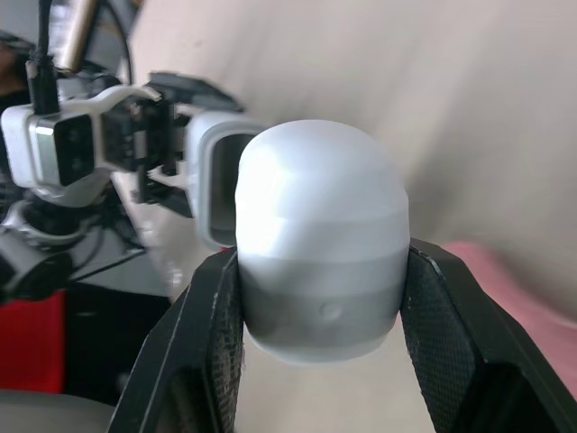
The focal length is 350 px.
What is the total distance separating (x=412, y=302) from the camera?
8.4cm

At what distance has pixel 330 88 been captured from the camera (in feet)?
0.821

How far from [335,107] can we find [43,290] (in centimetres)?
33.3

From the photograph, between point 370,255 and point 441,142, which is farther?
point 441,142

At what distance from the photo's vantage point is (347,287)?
0.077 meters

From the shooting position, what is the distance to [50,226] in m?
0.330

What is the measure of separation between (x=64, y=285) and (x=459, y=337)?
0.412 metres

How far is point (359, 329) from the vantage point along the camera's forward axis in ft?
0.267

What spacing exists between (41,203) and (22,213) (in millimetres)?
19

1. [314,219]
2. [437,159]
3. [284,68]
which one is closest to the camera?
[314,219]

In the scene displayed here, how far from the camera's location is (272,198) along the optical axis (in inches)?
3.05

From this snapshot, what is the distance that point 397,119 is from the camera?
204 millimetres

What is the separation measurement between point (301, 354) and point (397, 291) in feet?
0.089

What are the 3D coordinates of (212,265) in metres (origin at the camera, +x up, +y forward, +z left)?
(-0.010, 0.078, 0.017)

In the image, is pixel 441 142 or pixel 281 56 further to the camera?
pixel 281 56

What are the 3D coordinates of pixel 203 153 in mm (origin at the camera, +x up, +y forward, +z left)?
(32, 177, 43)

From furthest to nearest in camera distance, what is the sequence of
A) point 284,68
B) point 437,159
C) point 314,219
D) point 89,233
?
point 89,233, point 284,68, point 437,159, point 314,219

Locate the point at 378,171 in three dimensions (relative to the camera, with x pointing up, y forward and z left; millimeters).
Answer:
(11, 81, -20)

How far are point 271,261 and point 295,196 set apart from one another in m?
0.015

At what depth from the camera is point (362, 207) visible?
0.249 feet

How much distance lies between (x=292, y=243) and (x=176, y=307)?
0.027 metres

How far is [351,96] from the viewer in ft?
0.768

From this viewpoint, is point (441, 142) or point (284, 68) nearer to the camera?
point (441, 142)
